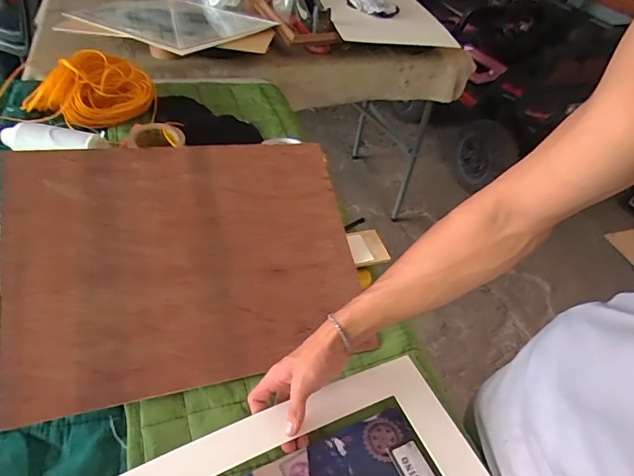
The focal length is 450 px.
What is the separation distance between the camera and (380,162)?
7.451 feet

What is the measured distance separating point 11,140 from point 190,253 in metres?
0.455

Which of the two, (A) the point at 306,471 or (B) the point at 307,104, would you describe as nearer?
(A) the point at 306,471

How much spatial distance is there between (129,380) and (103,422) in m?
0.052

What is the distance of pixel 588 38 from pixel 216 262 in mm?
1875

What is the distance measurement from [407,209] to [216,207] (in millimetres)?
1546

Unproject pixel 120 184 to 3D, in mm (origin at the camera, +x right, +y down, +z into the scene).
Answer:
(-276, -76, 625)

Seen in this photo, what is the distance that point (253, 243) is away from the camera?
2.100ft

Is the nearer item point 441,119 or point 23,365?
point 23,365

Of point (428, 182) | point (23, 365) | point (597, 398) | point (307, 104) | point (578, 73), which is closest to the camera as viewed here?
point (597, 398)

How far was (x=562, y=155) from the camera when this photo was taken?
326 mm

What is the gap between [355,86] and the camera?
136.0 centimetres

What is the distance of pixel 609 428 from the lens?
0.336 meters

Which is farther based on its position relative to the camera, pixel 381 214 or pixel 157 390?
pixel 381 214

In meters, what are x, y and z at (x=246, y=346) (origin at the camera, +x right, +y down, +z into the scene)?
(-0.091, 0.140, 0.579)

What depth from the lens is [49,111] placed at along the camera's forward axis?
902 mm

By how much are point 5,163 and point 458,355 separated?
1.371 metres

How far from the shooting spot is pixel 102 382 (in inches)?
20.27

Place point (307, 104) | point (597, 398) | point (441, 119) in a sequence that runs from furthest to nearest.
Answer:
point (441, 119) → point (307, 104) → point (597, 398)

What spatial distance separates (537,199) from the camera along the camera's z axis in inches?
14.40

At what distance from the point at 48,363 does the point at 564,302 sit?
1699mm

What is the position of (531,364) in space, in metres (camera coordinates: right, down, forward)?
(0.232, 0.137, 0.482)

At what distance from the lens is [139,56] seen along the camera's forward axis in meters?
1.139
